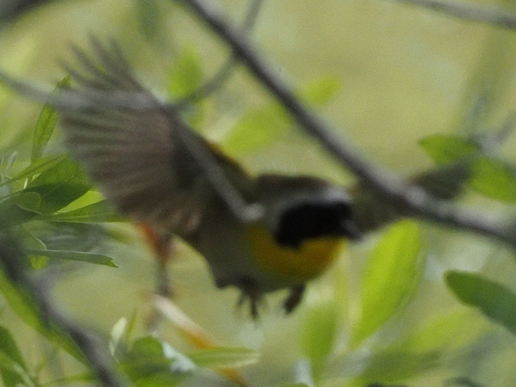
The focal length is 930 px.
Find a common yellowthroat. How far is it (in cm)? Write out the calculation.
Location: (191, 191)
Endpoints: (62, 93), (322, 268)
Span in the image = sqrt((322 - 62)**2 + (268 - 93)**2) = 313 px
True span ~ 8.4 cm
Distance = focal length * true span / span in the image = 930 * 8.4 / 313 = 25.0 cm
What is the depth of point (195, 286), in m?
0.273
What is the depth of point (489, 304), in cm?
15.6
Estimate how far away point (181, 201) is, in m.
0.248
